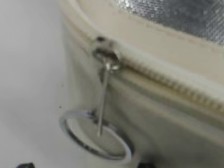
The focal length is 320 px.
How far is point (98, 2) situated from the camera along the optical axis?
0.121 m

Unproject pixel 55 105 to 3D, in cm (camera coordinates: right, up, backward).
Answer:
(-3.8, -1.4, -21.6)

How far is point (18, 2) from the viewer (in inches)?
10.60

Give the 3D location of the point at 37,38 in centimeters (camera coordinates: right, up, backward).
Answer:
(-5.8, 3.5, -24.8)

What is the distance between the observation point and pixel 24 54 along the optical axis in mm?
240

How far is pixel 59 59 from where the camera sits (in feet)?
0.777

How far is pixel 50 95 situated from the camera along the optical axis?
0.221m

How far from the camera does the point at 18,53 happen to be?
0.240 m

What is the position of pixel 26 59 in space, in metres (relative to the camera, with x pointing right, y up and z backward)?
(-0.064, 0.018, -0.237)

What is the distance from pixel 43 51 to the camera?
0.241 m

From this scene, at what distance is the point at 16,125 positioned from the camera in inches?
8.17

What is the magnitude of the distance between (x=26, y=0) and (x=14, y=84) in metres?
0.084

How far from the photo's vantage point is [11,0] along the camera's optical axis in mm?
270

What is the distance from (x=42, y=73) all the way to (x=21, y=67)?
0.016m

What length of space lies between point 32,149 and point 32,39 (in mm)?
91

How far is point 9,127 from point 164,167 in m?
0.120
